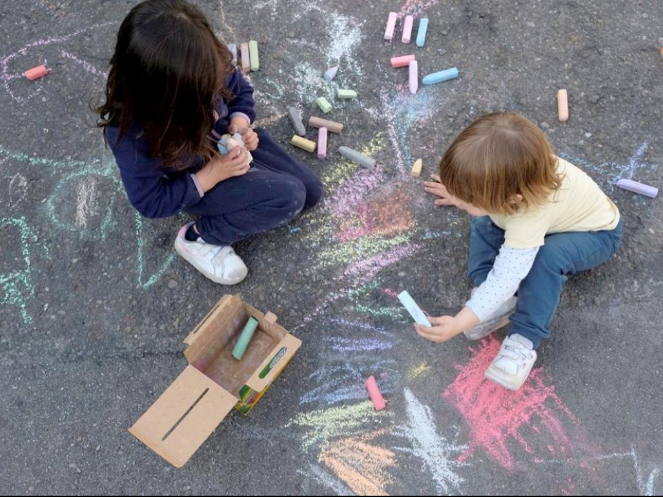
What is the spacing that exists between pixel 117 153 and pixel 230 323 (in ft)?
2.76

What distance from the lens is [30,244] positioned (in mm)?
3107

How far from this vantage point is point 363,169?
324cm

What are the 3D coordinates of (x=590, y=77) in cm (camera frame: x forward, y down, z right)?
(339, -94, 141)

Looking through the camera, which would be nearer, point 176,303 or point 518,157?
point 518,157

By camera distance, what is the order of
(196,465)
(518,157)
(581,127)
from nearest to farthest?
(518,157) → (196,465) → (581,127)

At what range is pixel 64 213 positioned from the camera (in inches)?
125

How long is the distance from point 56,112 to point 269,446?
7.19 ft

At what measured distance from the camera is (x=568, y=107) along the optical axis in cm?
331

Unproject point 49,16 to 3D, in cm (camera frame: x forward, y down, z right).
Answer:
(384, -142, -172)

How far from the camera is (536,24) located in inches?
141

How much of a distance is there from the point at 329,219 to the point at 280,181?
1.28 feet

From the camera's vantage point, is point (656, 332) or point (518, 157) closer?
point (518, 157)

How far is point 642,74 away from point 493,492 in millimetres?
2362

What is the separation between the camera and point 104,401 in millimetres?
2747

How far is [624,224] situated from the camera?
297 cm

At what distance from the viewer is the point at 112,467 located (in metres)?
2.63

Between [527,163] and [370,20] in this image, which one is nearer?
[527,163]

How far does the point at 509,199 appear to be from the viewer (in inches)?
89.8

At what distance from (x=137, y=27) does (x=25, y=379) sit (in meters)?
1.67

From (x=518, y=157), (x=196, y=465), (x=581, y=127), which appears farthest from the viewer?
(x=581, y=127)

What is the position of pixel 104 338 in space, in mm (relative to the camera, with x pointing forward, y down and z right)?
(2872, 412, -1036)

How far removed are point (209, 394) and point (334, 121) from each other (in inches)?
64.0
